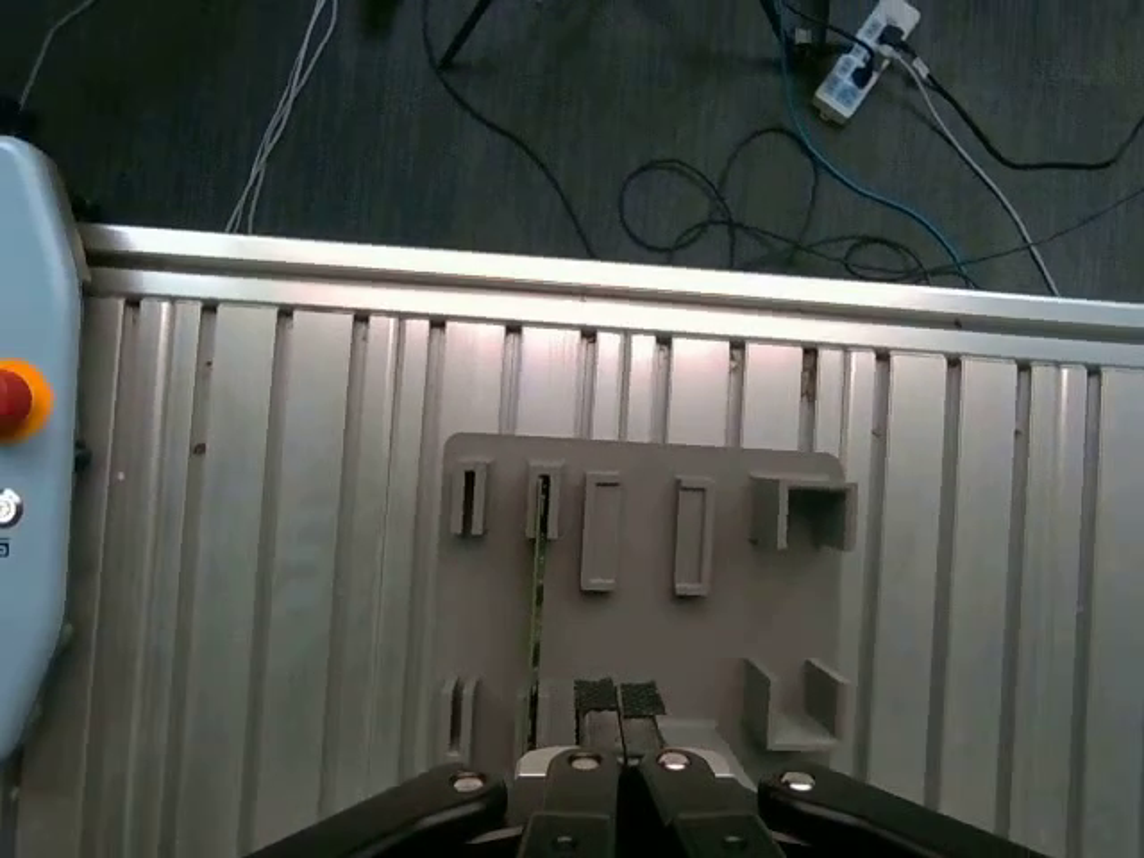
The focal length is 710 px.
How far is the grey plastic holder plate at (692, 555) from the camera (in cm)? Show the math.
True size ≈ 20.7 cm
Edges: (439, 599), (837, 615)
Size in the image = √((837 − 439)² + (615 − 599)²) = 398 px
Depth = focal length × true size / size in the image = 710 × 20.7 / 398 = 36.9 cm
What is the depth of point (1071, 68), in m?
1.27
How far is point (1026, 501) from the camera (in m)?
0.38
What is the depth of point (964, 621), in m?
0.38
